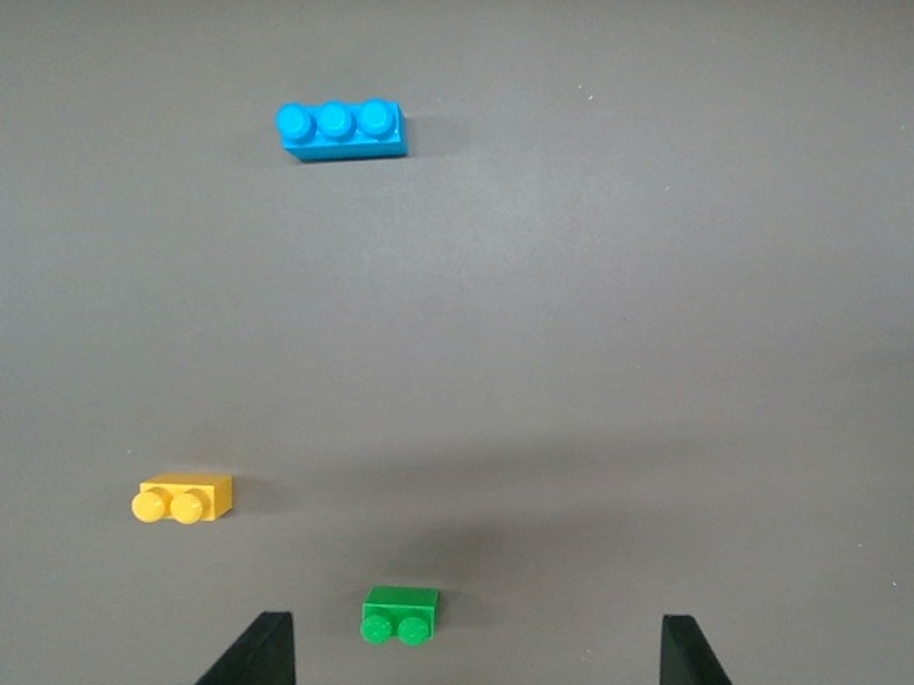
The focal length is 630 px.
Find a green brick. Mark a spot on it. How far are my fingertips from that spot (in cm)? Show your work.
Where the fingertips would meet: at (480, 628), depth ≈ 16.4 cm
Green brick: at (395, 611), depth ≈ 54.3 cm
Forward = object depth − fingertip depth = 54.3 − 16.4 = 37.9 cm
Right of the fingertips ≈ -9.9 cm
Down from the fingertips ≈ 12.9 cm
Total distance = √(forward² + right² + down²) = √(37.9² + (-9.9)² + 12.9²) = 41.2 cm
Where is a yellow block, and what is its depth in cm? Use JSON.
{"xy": [190, 499], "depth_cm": 51.6}
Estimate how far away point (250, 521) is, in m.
0.571
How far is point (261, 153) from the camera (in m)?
0.530
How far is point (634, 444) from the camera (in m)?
0.572
